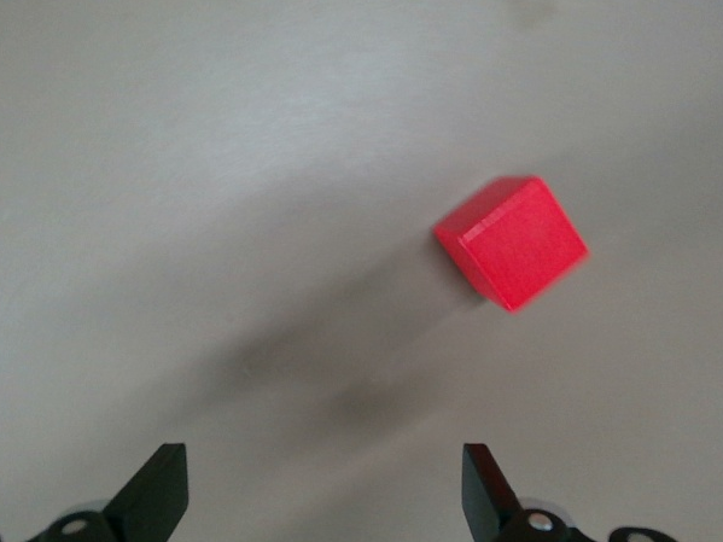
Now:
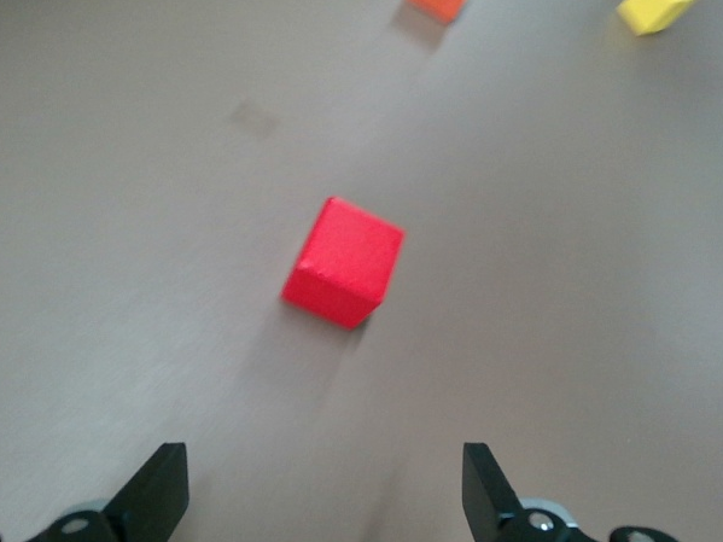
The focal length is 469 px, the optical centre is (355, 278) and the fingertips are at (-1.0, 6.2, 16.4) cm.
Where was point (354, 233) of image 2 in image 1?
[534, 230]
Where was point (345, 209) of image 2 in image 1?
[542, 199]
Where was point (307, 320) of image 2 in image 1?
[444, 263]
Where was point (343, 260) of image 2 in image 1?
[505, 254]
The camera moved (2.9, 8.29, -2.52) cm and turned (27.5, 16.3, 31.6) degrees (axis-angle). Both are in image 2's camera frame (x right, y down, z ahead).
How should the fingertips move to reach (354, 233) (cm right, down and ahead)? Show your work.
In image 1: (534, 230)
Lens distortion: small
Corrected for the turn = (534, 230) rotated by (-27.5, -16.3, -31.6) degrees = (411, 398)
Disparity in y = 398 - 233 = 165 px
Pixels from centre = 398 - 278 = 120 px
Depth = (focal length * move down - pixels from centre * move ahead) / disparity = (469 * 8.29 - 120 * (-2.52)) / 165 = (3888.01 - (-302.4)) / 165 = 4190.41 / 165 = 25.4 cm
Right of the camera = (x - centre x) * depth / focal length = (354 - 355) * 25.4 / 469 = -0.1 cm
Down from the camera = (y - centre y) * depth / focal length = (233 - 278) * 25.4 / 469 = -2.4 cm
Offset = (right, down, depth) - fingertips = (-0.1, -2.4, 25.4) - (-1.0, 6.2, 16.4) = (0.9, -8.6, 9.0) cm
Is that point where the fingertips would close? no
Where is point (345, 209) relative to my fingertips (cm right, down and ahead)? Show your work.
In image 1: (542, 199)
Lens distortion: small
Corrected for the turn = (542, 199) rotated by (-27.5, -16.3, -31.6) degrees = (399, 370)
Disparity in y = 370 - 209 = 161 px
Pixels from centre = 370 - 278 = 92 px
Depth = (focal length * move down - pixels from centre * move ahead) / disparity = (469 * 8.29 - 92 * (-2.52)) / 161 = (3888.01 - (-231.84)) / 161 = 4119.85 / 161 = 25.6 cm
Right of the camera = (x - centre x) * depth / focal length = (345 - 355) * 25.6 / 469 = -0.5 cm
Down from the camera = (y - centre y) * depth / focal length = (209 - 278) * 25.6 / 469 = -3.8 cm
Offset = (right, down, depth) - fingertips = (-0.5, -3.8, 25.6) - (-1.0, 6.2, 16.4) = (0.5, -10.0, 9.2) cm
Is that point where the fingertips would close? no
